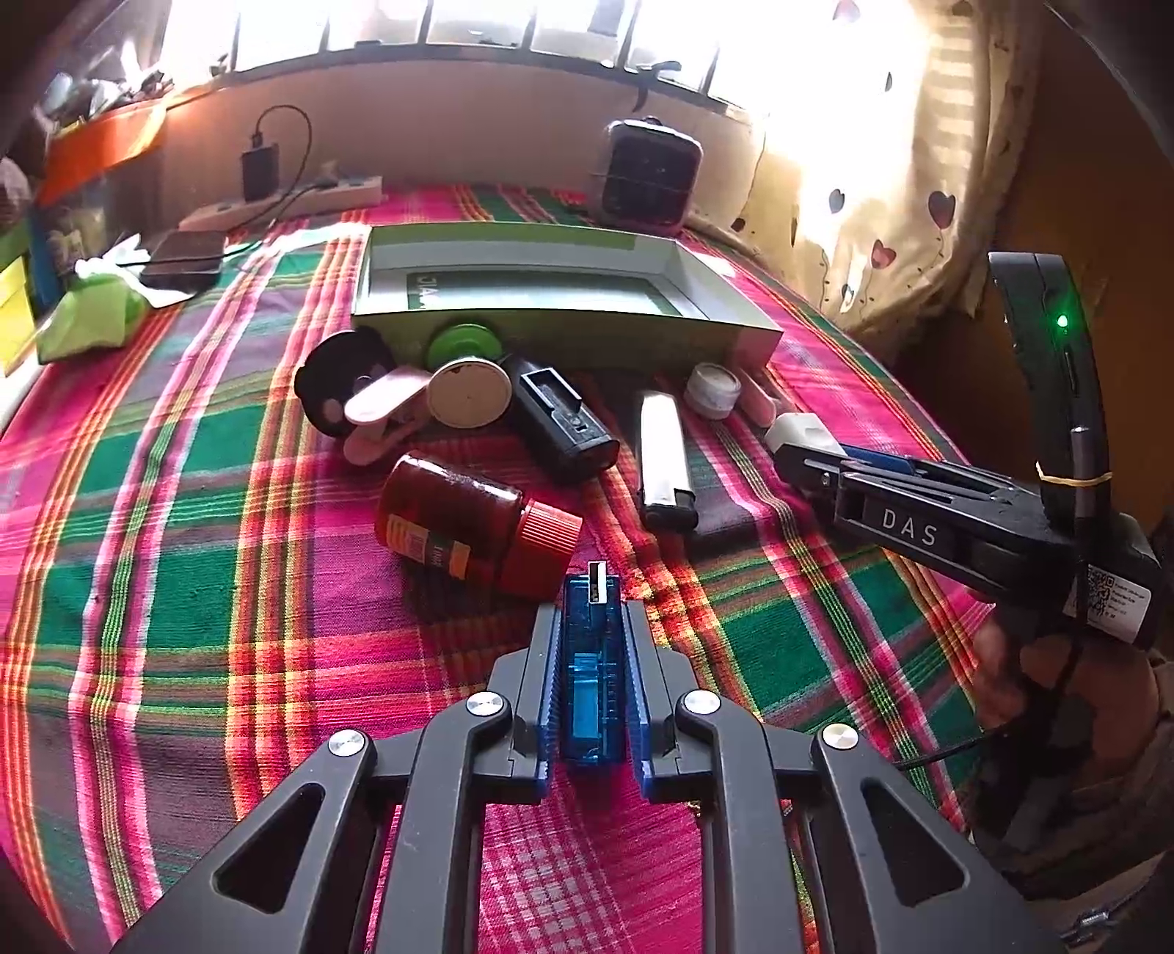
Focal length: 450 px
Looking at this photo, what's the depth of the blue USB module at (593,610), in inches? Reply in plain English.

In this image, the depth of the blue USB module at (593,610) is roughly 4.6 in.

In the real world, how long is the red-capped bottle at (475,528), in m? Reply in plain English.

The estimate for the length of the red-capped bottle at (475,528) is 0.054 m.

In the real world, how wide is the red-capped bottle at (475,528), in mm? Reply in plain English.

Width-wise, the red-capped bottle at (475,528) comes in at 28 mm.

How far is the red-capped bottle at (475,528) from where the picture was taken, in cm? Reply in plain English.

The distance from the camera to the red-capped bottle at (475,528) is 11.5 cm.

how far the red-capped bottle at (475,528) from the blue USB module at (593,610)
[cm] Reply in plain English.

The red-capped bottle at (475,528) and the blue USB module at (593,610) sit about 3.8 cm from each other.

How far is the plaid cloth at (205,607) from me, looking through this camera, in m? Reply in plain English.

The plaid cloth at (205,607) appears at a camera distance of 0.105 m.

